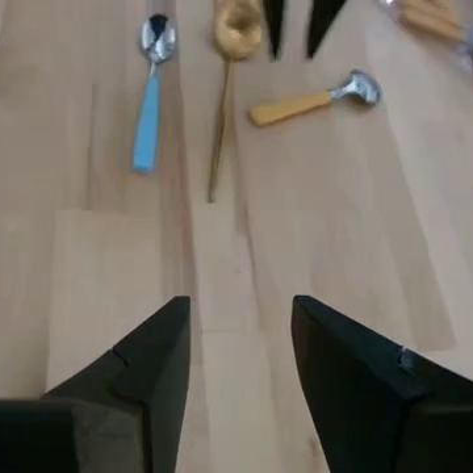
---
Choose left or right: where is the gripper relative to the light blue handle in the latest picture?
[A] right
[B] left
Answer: A
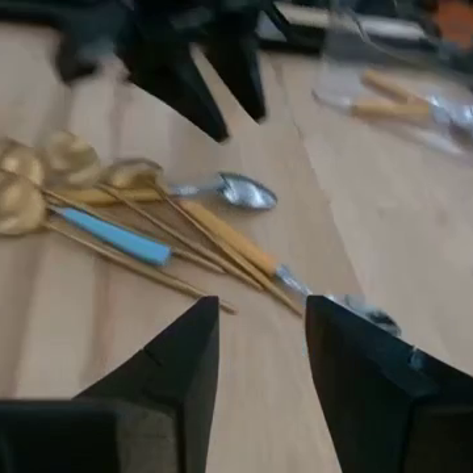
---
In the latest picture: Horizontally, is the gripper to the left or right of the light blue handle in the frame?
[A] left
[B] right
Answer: B
